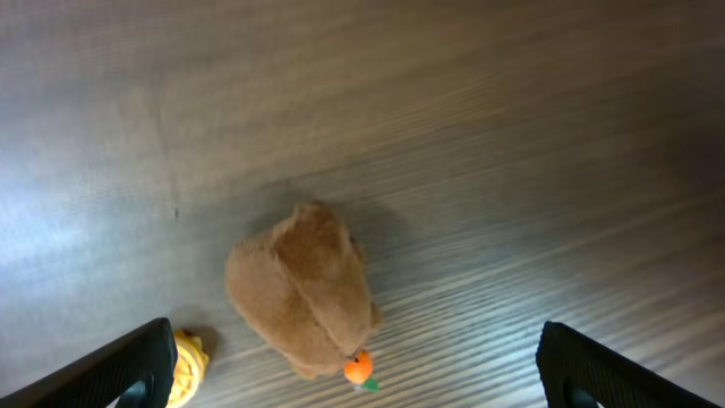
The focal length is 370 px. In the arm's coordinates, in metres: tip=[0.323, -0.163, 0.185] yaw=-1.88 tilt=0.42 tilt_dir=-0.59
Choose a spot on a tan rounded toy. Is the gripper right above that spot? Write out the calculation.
Tan rounded toy: pixel (298, 290)
Spot straight below the gripper: (334, 255)
Gap right in the image ≈ -0.020 m
Gap up in the image ≈ -0.017 m
Image right, in the arm's axes = (cos(yaw), sin(yaw)) = (cos(-1.88), sin(-1.88)) = (-0.304, -0.953)
Image up, in the arm's axes = (-sin(yaw), cos(yaw)) = (0.953, -0.304)
Move = gap right × image right + gap up × image up = -0.020 × (-0.304, -0.953) + (-0.017) × (0.953, -0.304) = (-0.010, 0.024) m
New position = tip + move = (0.323, -0.163) + (-0.010, 0.024) = (0.313, -0.139) m
Length of the move = √((-0.010)² + 0.024²) = 0.026 m
Lined up (within 0.02 m)? 0.026 ≥ 0.02, so no
